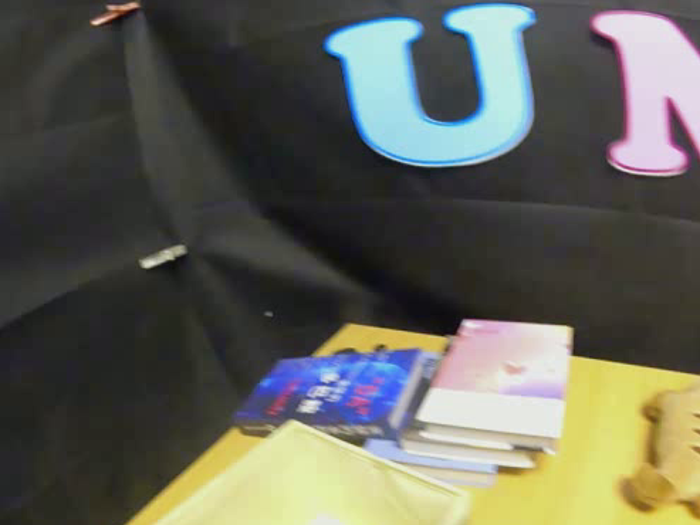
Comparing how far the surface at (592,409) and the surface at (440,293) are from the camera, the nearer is the surface at (592,409).
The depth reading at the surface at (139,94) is one hundred one centimetres.
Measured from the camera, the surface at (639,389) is fifty-seven centimetres away.
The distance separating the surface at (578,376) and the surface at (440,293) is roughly thirty-one centimetres.
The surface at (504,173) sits seventy centimetres from the camera.
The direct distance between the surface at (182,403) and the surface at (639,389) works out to ninety-six centimetres.
